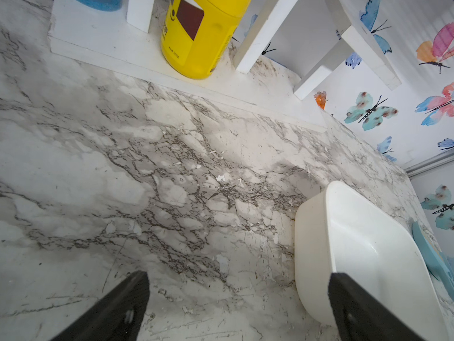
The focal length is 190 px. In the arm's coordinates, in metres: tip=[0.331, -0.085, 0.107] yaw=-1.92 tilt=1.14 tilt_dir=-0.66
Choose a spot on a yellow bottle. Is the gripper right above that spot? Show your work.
Yellow bottle: at (202, 20)
Where the gripper would land: (175, 292)
Error right in the image ≈ -0.042 m, ignoring height (the point only appears right of the landing spot because of the viewpoint)
Error up in the image ≈ 0.215 m
Image right, in the arm's axes = (cos(yaw), sin(yaw)) = (cos(-1.92), sin(-1.92)) = (-0.342, -0.940)
Image up, in the arm's axes = (-sin(yaw), cos(yaw)) = (0.940, -0.342)
Move = error right × image right + error up × image up = -0.042 × (-0.342, -0.940) + 0.215 × (0.940, -0.342) = (0.216, -0.034) m
New position = tip + move = (0.331, -0.085) + (0.216, -0.034) = (0.547, -0.119) m
Distance to move = √(0.216² + (-0.034)²) = 0.219 m
Lined up (within 0.02 m)? 0.219 ≥ 0.02, so no
